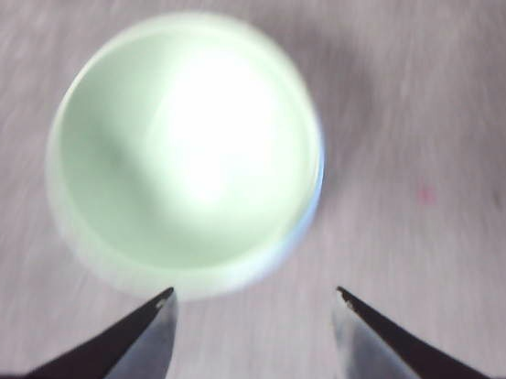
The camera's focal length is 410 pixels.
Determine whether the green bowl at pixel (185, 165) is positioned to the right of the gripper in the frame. no
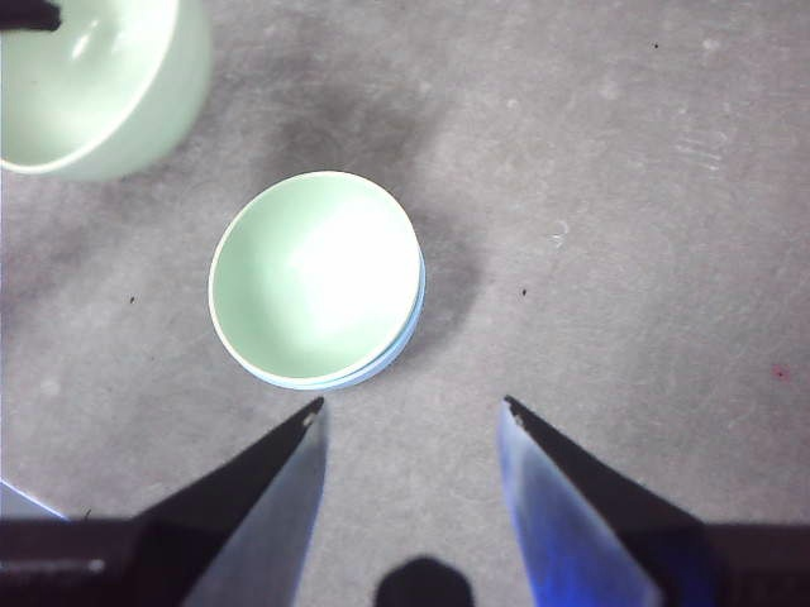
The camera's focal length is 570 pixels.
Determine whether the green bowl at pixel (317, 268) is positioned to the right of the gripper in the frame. no
